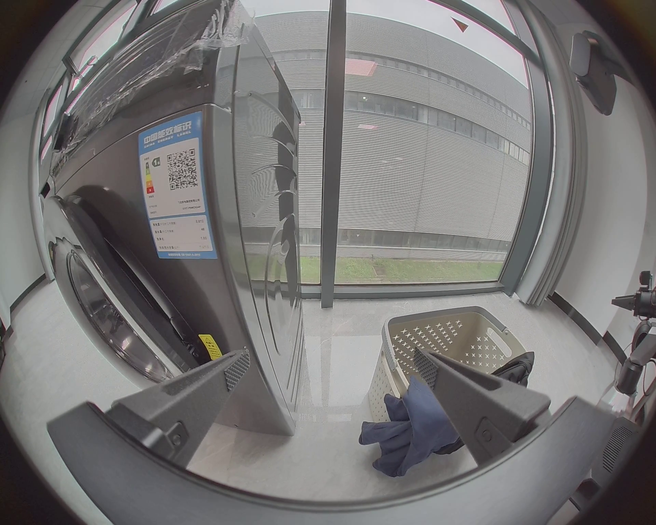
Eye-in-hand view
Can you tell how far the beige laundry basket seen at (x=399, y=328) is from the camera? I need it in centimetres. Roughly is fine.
43 centimetres.
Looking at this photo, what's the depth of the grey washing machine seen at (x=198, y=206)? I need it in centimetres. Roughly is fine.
11 centimetres.
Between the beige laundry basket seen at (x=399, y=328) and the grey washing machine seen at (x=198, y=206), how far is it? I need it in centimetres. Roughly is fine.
48 centimetres.
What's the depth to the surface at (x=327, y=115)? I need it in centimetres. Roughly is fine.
56 centimetres.
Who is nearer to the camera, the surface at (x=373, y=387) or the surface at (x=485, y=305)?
The surface at (x=373, y=387).
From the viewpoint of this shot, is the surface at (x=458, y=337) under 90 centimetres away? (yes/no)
Yes.
